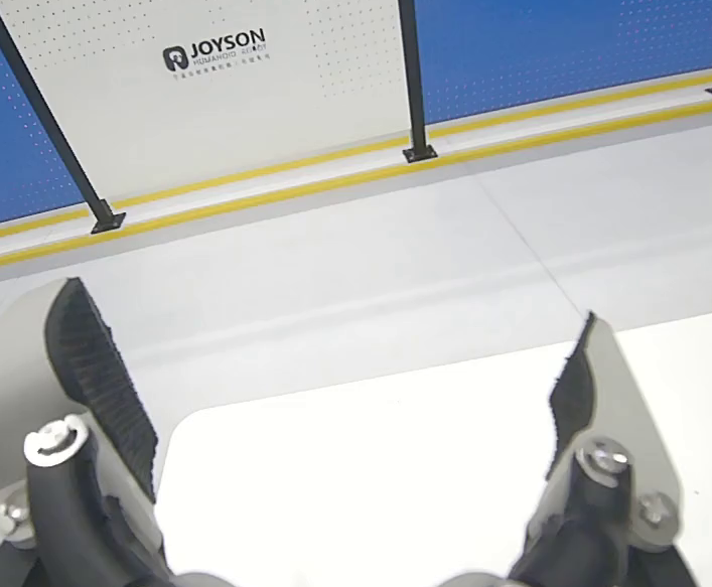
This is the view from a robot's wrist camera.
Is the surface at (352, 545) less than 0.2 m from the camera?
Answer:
No
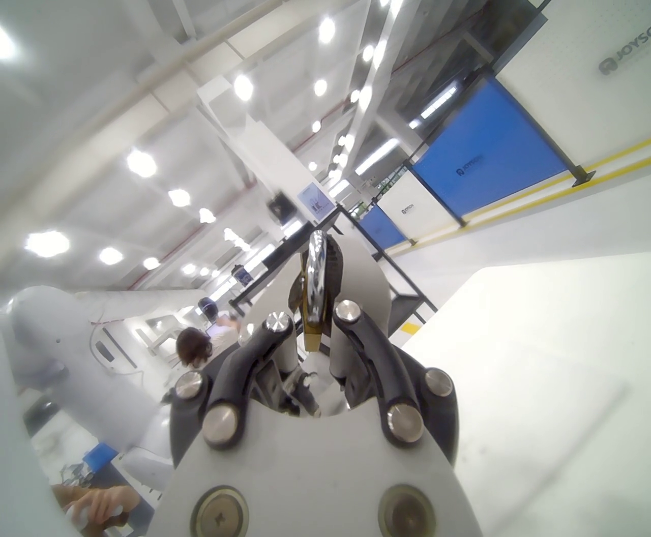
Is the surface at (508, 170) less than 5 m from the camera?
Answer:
Yes
